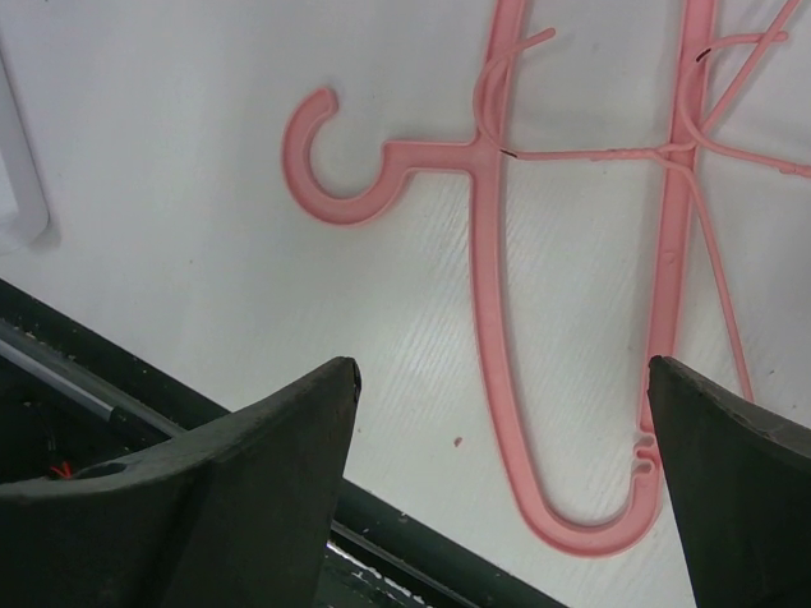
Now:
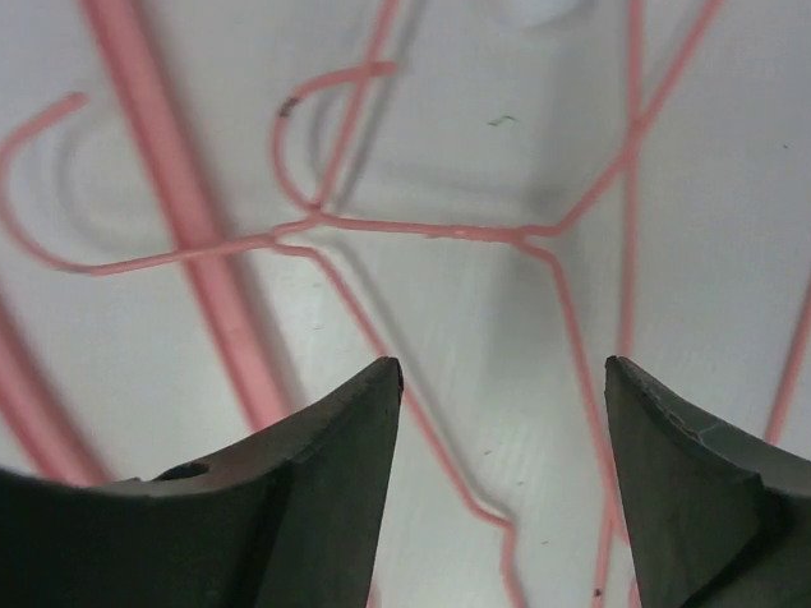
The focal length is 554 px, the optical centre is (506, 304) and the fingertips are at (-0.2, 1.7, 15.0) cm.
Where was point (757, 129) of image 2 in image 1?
out of view
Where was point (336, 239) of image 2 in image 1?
[706, 161]
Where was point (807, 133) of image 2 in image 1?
out of view
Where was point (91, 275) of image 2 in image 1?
[519, 158]
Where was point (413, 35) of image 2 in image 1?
[802, 12]
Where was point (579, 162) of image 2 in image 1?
out of view
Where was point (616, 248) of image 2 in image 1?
out of view
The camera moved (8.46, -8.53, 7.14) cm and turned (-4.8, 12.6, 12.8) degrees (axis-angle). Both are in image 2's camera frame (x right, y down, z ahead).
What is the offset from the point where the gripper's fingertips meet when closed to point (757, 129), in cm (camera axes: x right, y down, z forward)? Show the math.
Match in image 1: out of view, so can't triangulate
Depth ~ 21.2 cm
Right of the camera = (x - centre x) * depth / focal length = (757 - 506) * 21.2 / 554 = 9.6 cm
Down from the camera = (y - centre y) * depth / focal length = (129 - 304) * 21.2 / 554 = -6.7 cm
From the fingertips = (right, down, depth) - fingertips = (9.6, -6.7, 21.2) - (-0.2, 1.7, 15.0) = (9.8, -8.4, 6.2) cm
Between the fingers? no
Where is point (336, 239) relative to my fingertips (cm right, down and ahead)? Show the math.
Match in image 1: (706, 161)
Lens distortion: small
Corrected for the turn = (706, 161) rotated by (4.8, -12.6, -12.8) degrees = (541, 91)
Shift in x = 541 - 336 = 205 px
Pixels from centre = 541 - 506 = 35 px
Depth = (focal length * move right - pixels from centre * move ahead) / shift = (554 * 8.46 - 35 * 7.14) / 205 = (4686.84 - 249.9) / 205 = 4436.94 / 205 = 21.6 cm
Right of the camera = (x - centre x) * depth / focal length = (336 - 506) * 21.6 / 554 = -6.6 cm
Down from the camera = (y - centre y) * depth / focal length = (239 - 304) * 21.6 / 554 = -2.5 cm
From the fingertips = (right, down, depth) - fingertips = (-6.6, -2.5, 21.6) - (-0.2, 1.7, 15.0) = (-6.4, -4.2, 6.6) cm
Between the fingers? no
